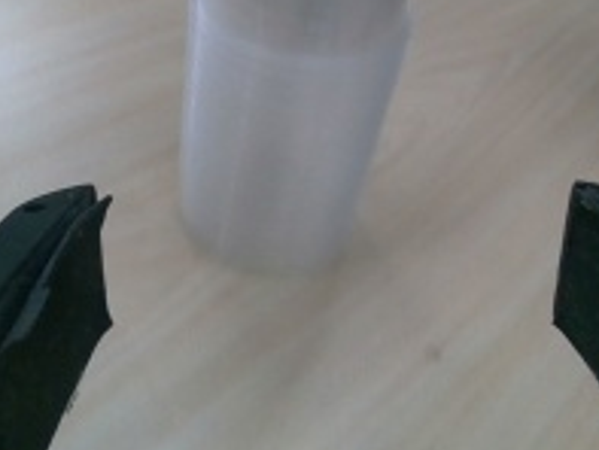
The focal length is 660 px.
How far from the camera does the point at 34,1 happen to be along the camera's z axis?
0.348m

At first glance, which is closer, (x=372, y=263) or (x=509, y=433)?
(x=509, y=433)

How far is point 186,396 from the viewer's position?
0.216 metres

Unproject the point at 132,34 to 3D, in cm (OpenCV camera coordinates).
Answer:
(-9.0, -10.1, 34.3)

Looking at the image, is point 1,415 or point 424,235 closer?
point 1,415

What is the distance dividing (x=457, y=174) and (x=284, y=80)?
0.145m

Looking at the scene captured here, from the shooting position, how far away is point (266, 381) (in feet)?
0.737

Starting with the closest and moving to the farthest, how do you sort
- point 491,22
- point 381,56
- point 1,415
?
point 1,415 < point 381,56 < point 491,22

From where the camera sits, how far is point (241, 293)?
246 mm

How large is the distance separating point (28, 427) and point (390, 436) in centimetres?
16.4

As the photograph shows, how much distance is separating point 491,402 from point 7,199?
0.196 metres

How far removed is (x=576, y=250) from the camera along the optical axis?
0.096 m

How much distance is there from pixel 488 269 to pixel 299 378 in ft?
0.316

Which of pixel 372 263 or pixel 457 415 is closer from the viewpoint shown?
pixel 457 415

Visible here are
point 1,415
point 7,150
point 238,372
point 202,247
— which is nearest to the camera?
point 1,415

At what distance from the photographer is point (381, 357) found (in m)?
0.238

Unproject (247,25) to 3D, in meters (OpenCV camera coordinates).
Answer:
(-0.015, -0.056, 0.181)

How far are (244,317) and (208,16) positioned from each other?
4.20 inches

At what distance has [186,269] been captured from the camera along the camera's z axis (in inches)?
9.77

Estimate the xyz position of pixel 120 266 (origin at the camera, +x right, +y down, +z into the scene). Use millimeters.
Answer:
(-67, 15, 244)

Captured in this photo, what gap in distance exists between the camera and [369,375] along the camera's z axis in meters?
0.233

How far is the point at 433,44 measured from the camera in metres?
0.385

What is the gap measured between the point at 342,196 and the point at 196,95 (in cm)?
6.3
